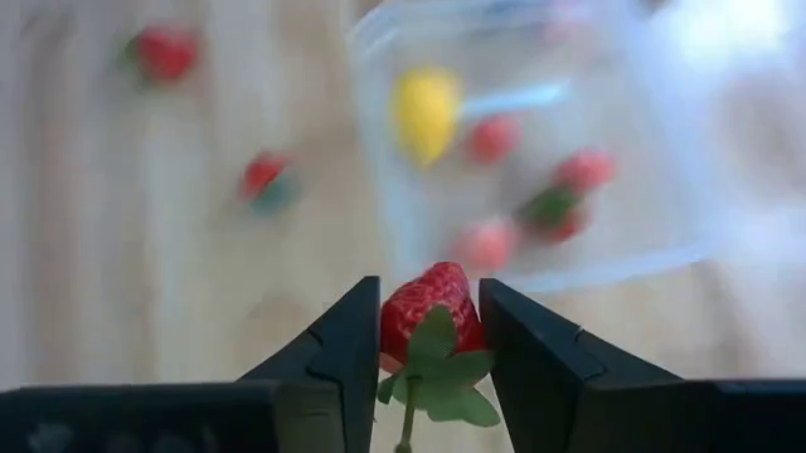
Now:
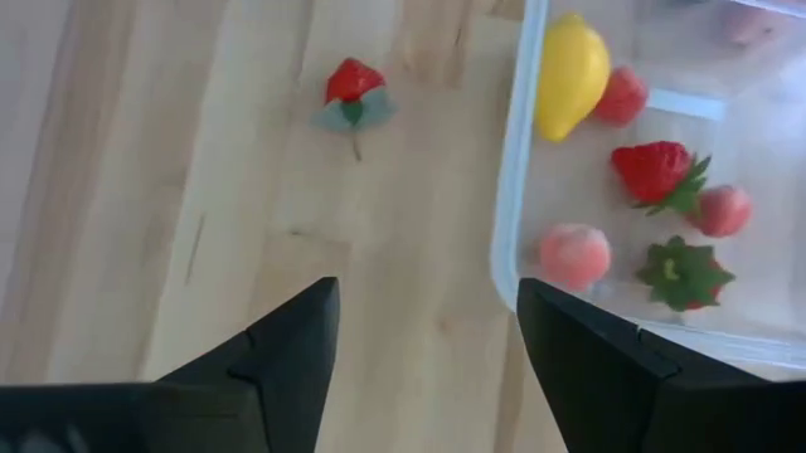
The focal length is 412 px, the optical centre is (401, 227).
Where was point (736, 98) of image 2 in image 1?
[565, 81]
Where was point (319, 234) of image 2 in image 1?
[276, 297]
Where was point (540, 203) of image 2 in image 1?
[443, 212]
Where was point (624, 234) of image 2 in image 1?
[516, 213]
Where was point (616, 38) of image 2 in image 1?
[458, 68]
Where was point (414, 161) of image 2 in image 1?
[334, 214]
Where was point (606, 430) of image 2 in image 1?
on the gripper
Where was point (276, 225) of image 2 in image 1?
[240, 302]
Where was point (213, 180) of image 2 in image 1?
[179, 284]
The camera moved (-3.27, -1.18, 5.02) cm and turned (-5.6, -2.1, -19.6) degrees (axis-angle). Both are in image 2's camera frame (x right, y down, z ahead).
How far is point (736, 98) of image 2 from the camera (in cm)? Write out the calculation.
Same point in image 1: (565, 81)
Lens distortion: small
Without the rotation = (565, 81) rotated by (5.6, 2.1, 19.6) degrees = (637, 102)
Disparity in x = 637 - 736 = -99 px
Pixels from centre = 637 - 401 = 236 px
Depth = (focal length × move right - pixels from centre × move ahead) / disparity = (412 × (-3.27) - 236 × 5.02) / (-99) = (-1347.24 - 1184.72) / (-99) = -2531.96 / (-99) = 25.6 cm
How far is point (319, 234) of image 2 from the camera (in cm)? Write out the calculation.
Same point in image 1: (276, 297)
Lens distortion: small
Without the rotation = (276, 297) rotated by (5.6, 2.1, 19.6) degrees = (284, 214)
Disparity in x = 284 - 319 = -35 px
Pixels from centre = 284 - 401 = -117 px
Depth = (focal length × move right - pixels from centre × move ahead) / disparity = (412 × (-3.27) - (-117) × 5.02) / (-35) = (-1347.24 - (-587.34)) / (-35) = -759.9 / (-35) = 21.7 cm
